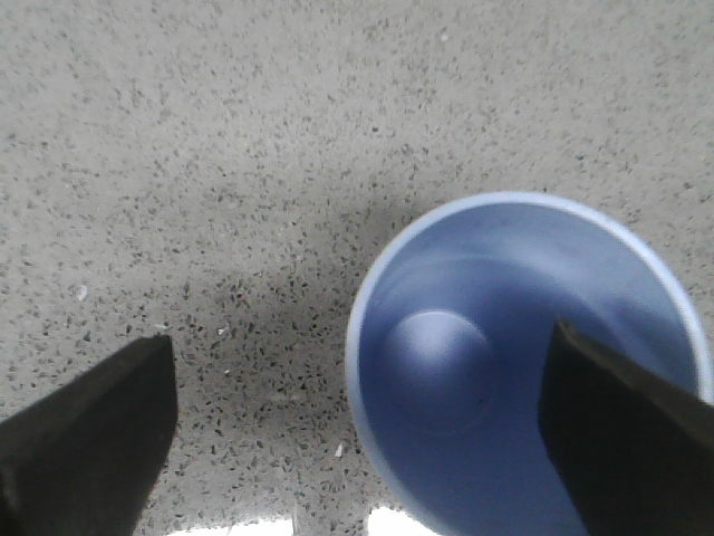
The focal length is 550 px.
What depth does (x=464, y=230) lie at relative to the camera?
0.145m

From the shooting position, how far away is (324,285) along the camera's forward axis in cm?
22.6

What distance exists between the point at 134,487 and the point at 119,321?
0.144 metres

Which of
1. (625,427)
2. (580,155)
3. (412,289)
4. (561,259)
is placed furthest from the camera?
(580,155)

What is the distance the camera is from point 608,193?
0.793ft

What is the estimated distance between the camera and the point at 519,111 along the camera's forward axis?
250 mm

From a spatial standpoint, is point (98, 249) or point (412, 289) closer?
point (412, 289)

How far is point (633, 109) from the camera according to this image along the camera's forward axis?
0.253m

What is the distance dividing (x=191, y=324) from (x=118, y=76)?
0.117 metres

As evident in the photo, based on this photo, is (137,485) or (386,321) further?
(386,321)

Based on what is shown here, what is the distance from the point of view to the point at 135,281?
22.2cm

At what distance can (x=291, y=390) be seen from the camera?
0.215 m

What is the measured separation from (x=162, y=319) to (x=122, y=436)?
0.465 feet

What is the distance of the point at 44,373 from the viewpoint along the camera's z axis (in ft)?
0.694

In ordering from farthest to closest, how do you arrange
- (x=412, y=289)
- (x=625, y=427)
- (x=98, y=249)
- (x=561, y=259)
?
(x=98, y=249)
(x=412, y=289)
(x=561, y=259)
(x=625, y=427)

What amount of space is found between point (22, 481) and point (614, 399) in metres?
0.080

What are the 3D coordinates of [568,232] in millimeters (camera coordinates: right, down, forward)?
(52, -3, 136)

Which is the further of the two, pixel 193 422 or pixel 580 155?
pixel 580 155

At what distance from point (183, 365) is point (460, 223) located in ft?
0.435

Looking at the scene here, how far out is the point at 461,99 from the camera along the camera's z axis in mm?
251

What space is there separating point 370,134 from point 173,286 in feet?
0.349

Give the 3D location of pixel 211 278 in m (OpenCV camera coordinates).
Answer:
(-0.060, 0.014, 0.224)

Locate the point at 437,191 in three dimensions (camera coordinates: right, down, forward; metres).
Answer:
(0.035, -0.023, 0.238)
